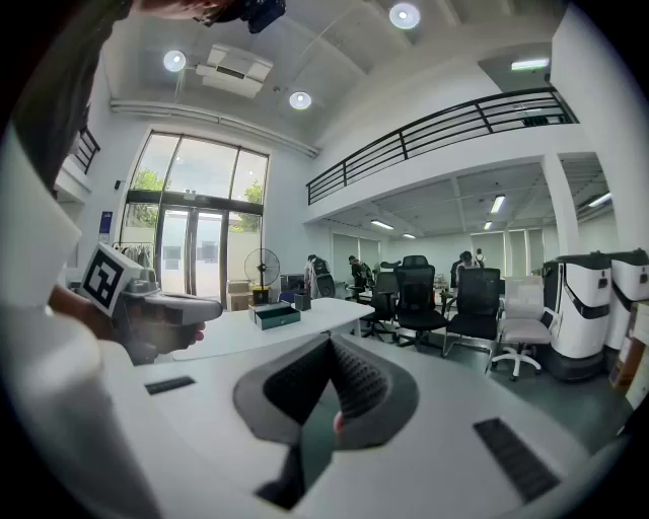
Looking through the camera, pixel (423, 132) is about 2.11 m away.
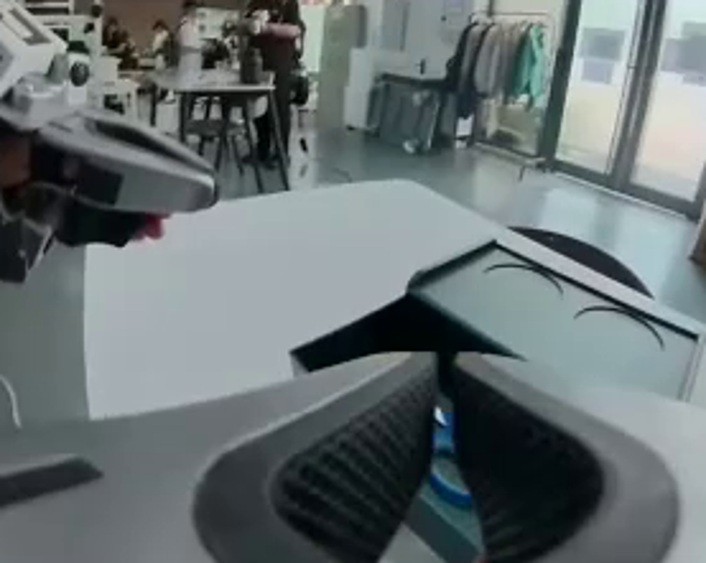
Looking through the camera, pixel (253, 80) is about 2.07 m away.
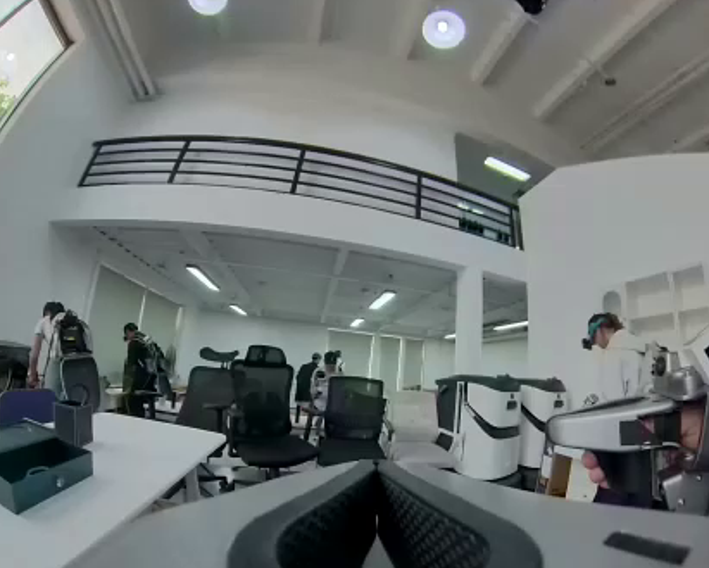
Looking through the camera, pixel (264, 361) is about 1.97 m away.
